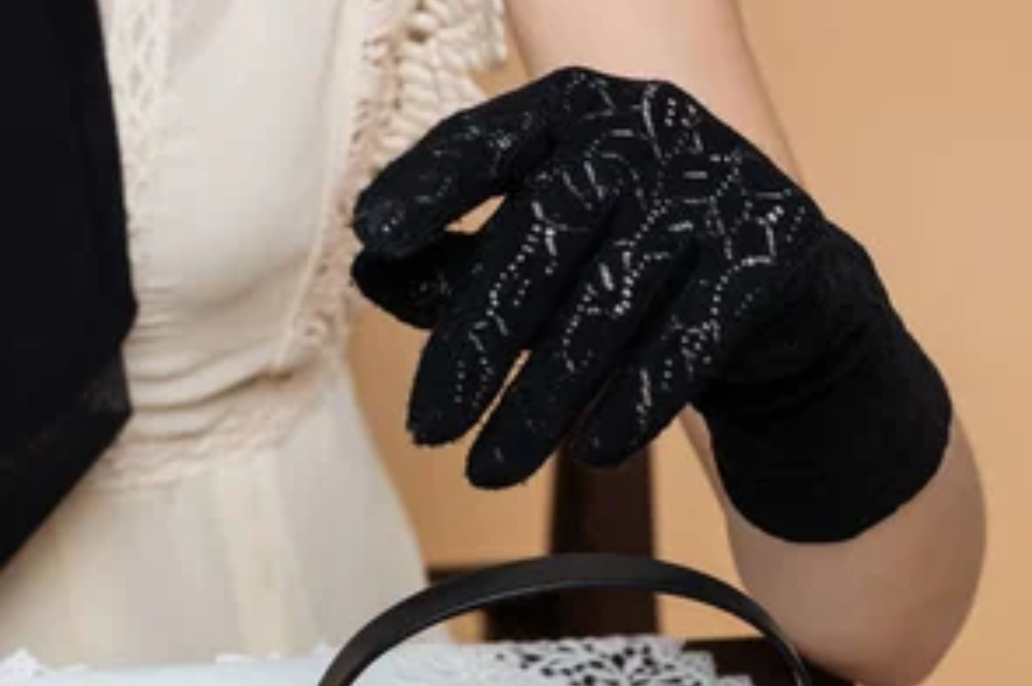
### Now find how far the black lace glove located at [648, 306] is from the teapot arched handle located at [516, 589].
4.8 inches

